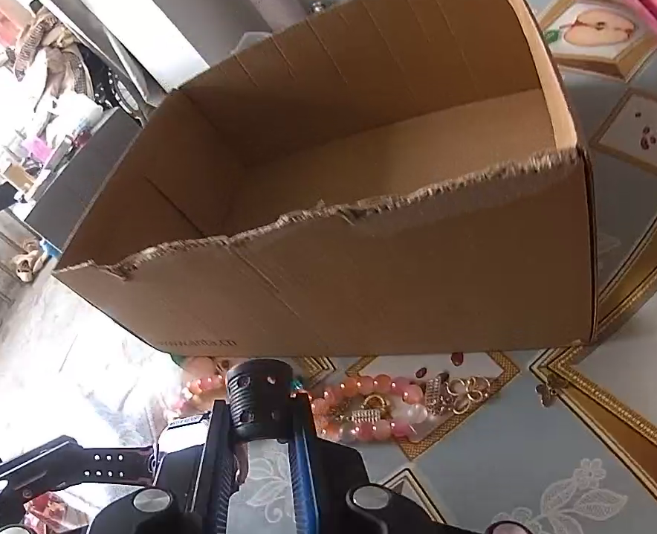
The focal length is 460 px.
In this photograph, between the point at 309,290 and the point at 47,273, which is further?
the point at 47,273

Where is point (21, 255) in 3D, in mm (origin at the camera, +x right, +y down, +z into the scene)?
(-1678, -92, 2113)

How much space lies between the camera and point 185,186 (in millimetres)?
376

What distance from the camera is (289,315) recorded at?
22.8 centimetres

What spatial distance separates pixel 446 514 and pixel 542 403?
0.212ft

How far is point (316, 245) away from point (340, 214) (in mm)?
22

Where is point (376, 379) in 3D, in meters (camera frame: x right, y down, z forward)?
(0.026, 0.058, 0.232)

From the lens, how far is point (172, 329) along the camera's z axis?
0.281 meters

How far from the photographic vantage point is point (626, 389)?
0.548ft

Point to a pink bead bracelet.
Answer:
[364, 399]

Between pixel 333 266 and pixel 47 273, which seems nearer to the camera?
pixel 333 266

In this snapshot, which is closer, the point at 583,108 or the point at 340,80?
the point at 583,108

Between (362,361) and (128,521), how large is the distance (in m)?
0.194

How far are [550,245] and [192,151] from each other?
0.329 metres

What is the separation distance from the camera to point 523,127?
29.2 cm

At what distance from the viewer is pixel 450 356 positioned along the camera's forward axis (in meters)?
0.224

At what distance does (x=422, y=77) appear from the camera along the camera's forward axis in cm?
33.0

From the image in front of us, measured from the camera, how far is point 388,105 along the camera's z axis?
35.8cm
